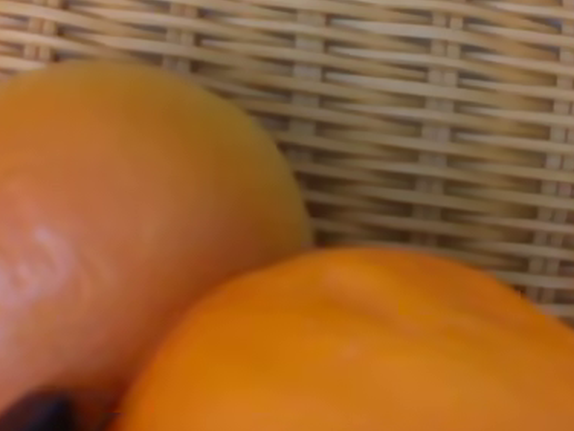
Q: What is the distance between the camera and pixel (565, 197)?
A: Looks like 17.6 cm.
Q: Please report the distance between the lens and pixel (330, 25).
A: Its depth is about 17.7 cm.
Q: pixel (530, 89) further from lens than pixel (249, 243)
A: Yes.
Q: How far into the scene is pixel (451, 222), counting from the camera?
A: It's roughly 17.7 cm from the lens.
Q: What's the range from the camera to pixel (267, 16)?
A: About 17.6 cm from the camera.
Q: Based on this photo, what's the distance between pixel (530, 89) and pixel (330, 25)?
A: Just about 4.1 cm.
Q: Please tell me the depth of pixel (354, 11) as seen from the camera.
A: The camera is 17.5 cm from pixel (354, 11).
